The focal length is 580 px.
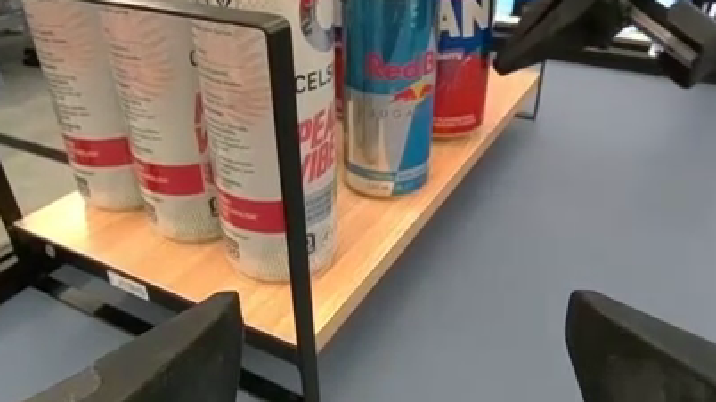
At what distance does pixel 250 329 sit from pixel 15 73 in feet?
11.658

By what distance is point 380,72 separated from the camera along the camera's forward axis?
31.0 centimetres

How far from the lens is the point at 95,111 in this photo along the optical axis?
0.960 feet

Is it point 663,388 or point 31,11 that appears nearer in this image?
point 663,388

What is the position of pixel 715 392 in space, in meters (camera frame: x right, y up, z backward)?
(0.043, -0.023, -0.068)

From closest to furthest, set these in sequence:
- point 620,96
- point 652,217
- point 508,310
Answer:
1. point 508,310
2. point 652,217
3. point 620,96

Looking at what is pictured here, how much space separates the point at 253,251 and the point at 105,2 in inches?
4.92

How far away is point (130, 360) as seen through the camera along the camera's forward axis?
0.075 meters

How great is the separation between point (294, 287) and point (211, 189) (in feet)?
0.287

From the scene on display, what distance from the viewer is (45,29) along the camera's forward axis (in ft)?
0.882

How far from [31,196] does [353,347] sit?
2.071 m

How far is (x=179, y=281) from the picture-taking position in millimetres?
287

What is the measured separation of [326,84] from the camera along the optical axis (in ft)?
0.793

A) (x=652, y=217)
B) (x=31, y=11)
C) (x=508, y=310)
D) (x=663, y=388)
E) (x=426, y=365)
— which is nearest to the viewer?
(x=663, y=388)

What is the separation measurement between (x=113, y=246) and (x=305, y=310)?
129 mm

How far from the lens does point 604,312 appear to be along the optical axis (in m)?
0.093

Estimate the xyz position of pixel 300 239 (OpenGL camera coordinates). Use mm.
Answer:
(-23, -15, -224)

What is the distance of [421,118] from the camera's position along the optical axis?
1.088 feet

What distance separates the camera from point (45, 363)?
0.306 metres

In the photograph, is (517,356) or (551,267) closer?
(517,356)

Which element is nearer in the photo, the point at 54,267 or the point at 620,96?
the point at 54,267

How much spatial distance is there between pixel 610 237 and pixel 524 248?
2.63 inches

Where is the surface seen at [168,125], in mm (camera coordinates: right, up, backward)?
(-89, 35, -271)
